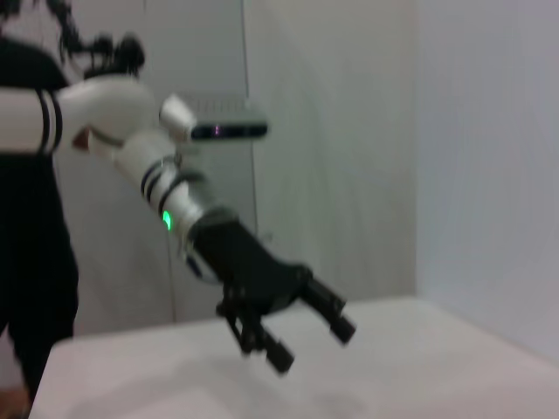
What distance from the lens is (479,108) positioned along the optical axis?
73.4 centimetres

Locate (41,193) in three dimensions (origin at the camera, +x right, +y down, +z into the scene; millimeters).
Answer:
(-554, -41, 1212)

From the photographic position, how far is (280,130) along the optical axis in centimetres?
185.0

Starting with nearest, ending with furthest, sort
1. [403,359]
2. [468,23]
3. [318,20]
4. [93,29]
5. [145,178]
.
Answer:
[145,178] → [403,359] → [468,23] → [318,20] → [93,29]

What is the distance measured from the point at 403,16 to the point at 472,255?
0.631 metres

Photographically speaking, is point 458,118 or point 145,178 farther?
point 458,118

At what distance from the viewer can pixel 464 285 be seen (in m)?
0.784

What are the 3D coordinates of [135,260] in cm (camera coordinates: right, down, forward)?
(-53.5, 17.6, 189.8)

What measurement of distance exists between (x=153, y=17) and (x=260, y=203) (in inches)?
30.83

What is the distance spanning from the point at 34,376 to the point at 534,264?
3.878 ft

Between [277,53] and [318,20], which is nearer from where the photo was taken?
[318,20]

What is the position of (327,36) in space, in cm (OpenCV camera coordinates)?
(11.9, -49.0, 148.7)

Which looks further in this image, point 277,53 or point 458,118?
point 277,53

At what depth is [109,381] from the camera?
2.037 feet

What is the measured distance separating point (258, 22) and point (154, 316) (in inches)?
44.58

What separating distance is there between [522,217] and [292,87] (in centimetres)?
117.3

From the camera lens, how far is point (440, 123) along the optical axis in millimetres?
819

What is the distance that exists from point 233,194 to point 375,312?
1.351 metres

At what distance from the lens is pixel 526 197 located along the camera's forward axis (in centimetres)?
66.0

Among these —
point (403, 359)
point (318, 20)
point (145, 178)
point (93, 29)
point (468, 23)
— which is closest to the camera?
point (145, 178)

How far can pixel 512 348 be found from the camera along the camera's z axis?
0.680m

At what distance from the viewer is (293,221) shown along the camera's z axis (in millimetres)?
1818

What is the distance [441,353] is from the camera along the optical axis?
0.673 meters
